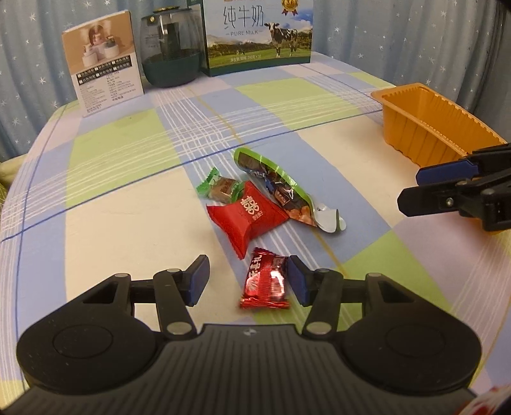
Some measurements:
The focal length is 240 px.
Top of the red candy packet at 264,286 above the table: 1.9 cm
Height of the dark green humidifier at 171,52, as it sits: 15.2 cm
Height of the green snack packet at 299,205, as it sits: 4.2 cm
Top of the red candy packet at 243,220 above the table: 3.2 cm
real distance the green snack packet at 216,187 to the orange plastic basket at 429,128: 24.0 cm
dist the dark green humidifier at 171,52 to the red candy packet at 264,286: 44.4 cm
